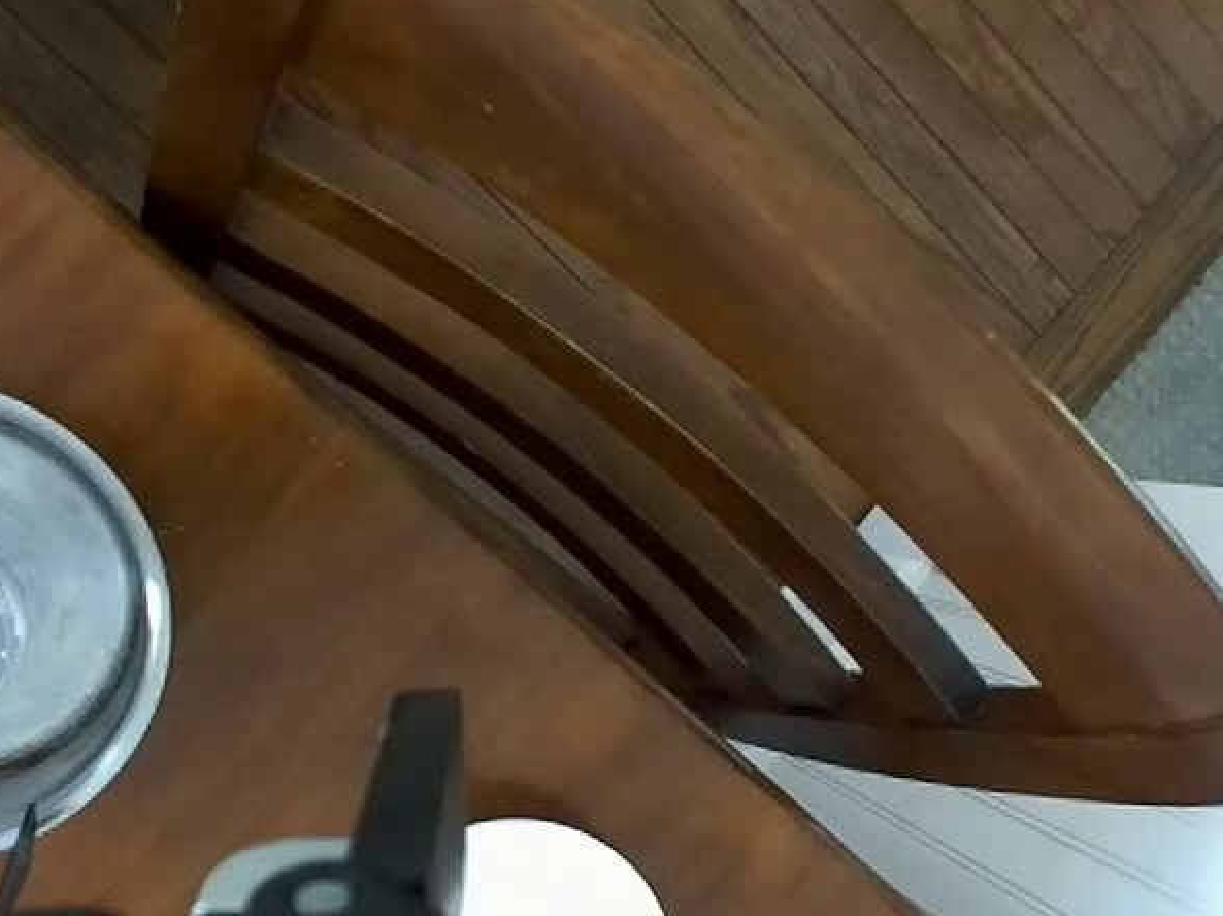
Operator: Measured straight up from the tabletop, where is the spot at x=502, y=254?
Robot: 6.1 cm.
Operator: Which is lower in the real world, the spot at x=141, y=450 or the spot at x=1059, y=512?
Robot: The spot at x=141, y=450.
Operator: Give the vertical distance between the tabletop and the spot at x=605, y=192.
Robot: 14.1 cm.
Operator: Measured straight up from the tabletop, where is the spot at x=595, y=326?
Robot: 5.8 cm.
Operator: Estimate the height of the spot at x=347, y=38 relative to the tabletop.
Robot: 12.1 cm.
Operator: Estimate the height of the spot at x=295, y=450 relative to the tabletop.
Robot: 0.0 cm.
